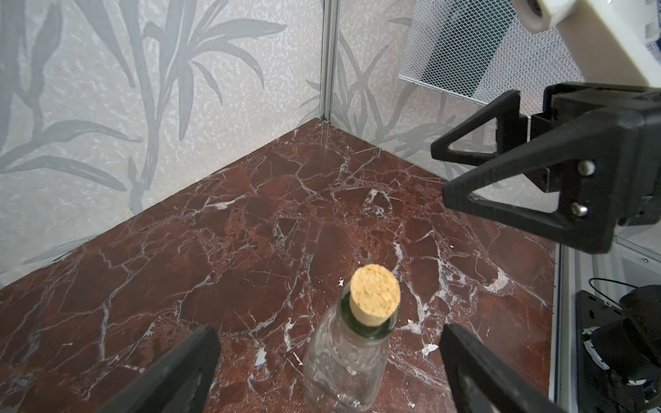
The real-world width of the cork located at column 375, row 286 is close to 2.2 cm.
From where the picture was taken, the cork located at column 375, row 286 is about 10.5 cm away.
